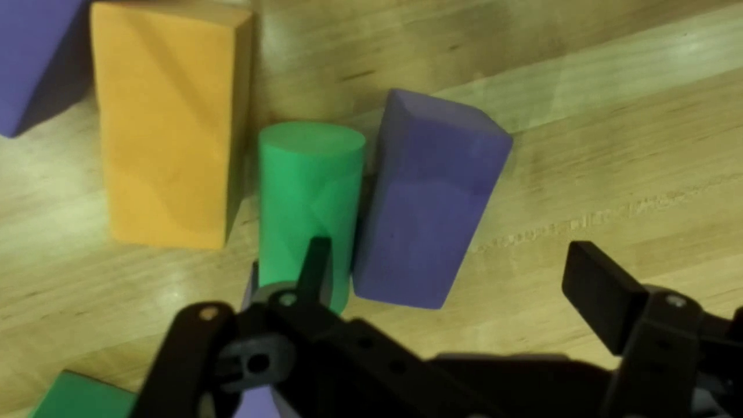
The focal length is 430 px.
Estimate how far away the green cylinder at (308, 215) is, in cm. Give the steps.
Physical size: about 3.4 cm
Edges: (259, 209), (355, 221)
Size in the image = sqrt((355 - 259)^2 + (221 - 209)^2) = 97 px
Depth = focal length * physical size / size in the image = 430 * 3.4 / 97 = 15.1 cm
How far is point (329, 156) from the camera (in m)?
0.137
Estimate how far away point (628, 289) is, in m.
0.124
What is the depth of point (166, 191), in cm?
13.4
